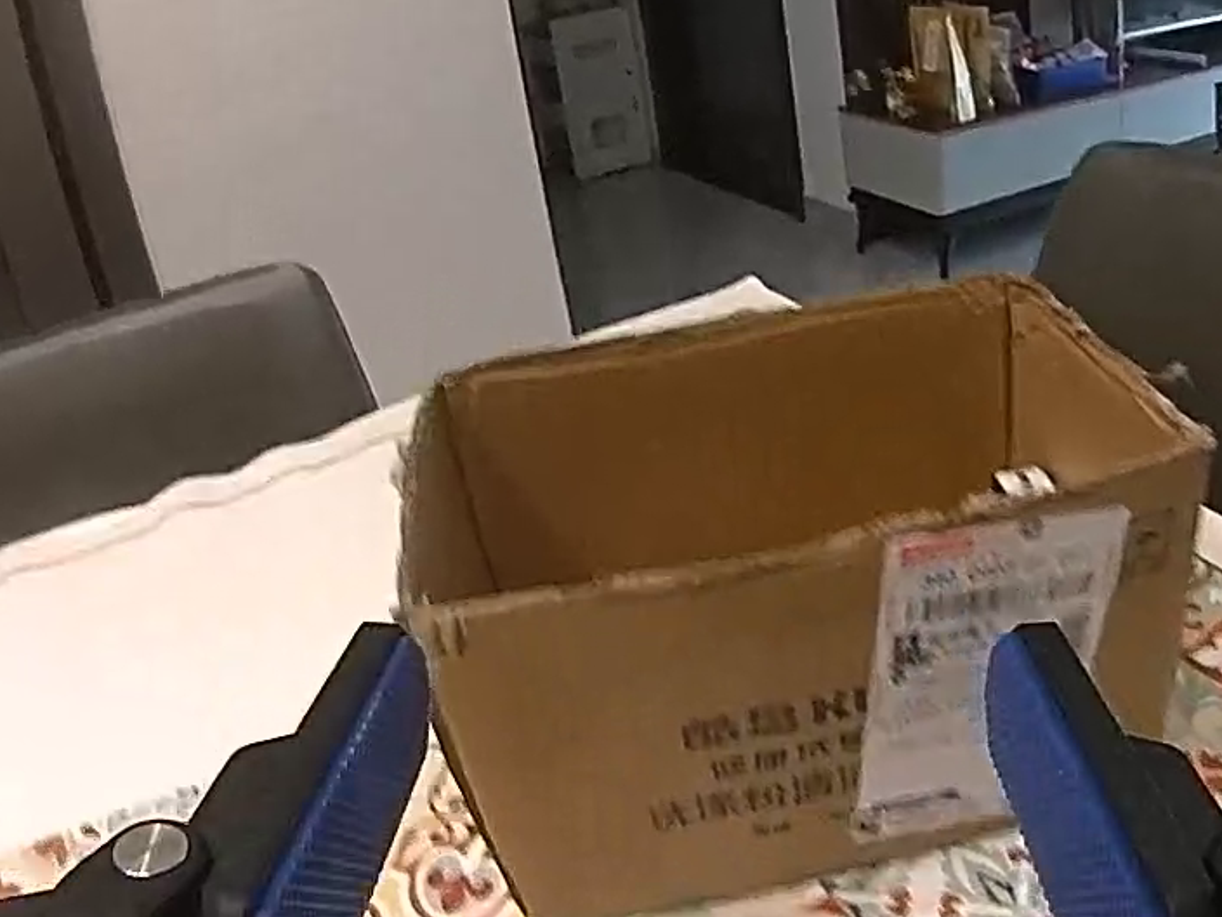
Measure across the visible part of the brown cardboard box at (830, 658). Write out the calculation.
True span ≈ 19.8 cm
Edges: (767, 315), (868, 860)
Apparent span = √((868 − 767)² + (860 − 315)²) = 554 px
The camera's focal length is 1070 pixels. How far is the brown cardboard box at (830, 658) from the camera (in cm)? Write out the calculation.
Distance from the camera = focal length × true span ÷ apparent span = 1070 × 19.8 ÷ 554 = 38.2 cm
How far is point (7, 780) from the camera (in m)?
0.41
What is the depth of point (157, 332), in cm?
66.4
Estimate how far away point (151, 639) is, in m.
0.50
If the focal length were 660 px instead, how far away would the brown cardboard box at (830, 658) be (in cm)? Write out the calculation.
Distance from the camera = focal length × true span ÷ apparent span = 660 × 19.8 ÷ 554 = 23.6 cm
